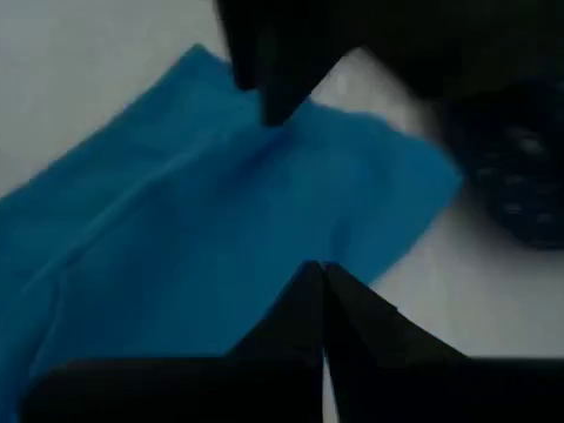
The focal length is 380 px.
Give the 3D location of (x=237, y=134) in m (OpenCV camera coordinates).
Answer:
(-0.027, -0.048, 0.239)

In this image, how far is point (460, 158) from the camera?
0.245 m

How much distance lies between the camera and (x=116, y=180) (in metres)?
0.230

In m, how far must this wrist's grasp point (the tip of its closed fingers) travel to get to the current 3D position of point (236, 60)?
0.116

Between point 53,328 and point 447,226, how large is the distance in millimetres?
227

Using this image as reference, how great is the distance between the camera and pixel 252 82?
7.34 inches

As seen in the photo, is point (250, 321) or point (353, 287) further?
point (250, 321)

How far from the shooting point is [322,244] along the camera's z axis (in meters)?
0.219

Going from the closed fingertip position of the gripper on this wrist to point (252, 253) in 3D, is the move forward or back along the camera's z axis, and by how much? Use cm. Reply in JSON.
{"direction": "forward", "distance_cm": 11.0}

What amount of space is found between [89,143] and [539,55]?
0.235 m

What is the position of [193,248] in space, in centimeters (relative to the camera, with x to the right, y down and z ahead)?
(-5.0, 2.1, 21.8)

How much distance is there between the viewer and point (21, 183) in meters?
0.225

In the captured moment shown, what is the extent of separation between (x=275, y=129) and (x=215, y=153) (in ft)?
0.136

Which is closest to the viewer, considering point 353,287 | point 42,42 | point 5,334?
point 353,287

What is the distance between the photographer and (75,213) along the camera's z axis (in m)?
0.221

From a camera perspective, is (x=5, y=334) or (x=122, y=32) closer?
(x=5, y=334)

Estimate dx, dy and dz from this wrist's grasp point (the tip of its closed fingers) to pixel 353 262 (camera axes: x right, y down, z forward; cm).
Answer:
(2.7, 0.9, 10.8)

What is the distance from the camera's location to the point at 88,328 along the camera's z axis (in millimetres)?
195

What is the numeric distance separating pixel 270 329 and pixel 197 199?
170 mm

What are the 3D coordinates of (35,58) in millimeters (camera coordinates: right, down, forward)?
(-166, -103, 261)

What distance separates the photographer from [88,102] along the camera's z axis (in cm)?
25.0

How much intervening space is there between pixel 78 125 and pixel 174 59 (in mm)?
79

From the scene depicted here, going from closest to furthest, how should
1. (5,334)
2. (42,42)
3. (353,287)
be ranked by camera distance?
(353,287)
(5,334)
(42,42)

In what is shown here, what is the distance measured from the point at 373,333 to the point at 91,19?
1.009 ft

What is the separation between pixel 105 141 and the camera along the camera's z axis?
0.787 ft

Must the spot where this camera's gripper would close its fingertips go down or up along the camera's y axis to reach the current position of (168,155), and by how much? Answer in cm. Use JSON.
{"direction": "up", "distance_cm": 5.4}
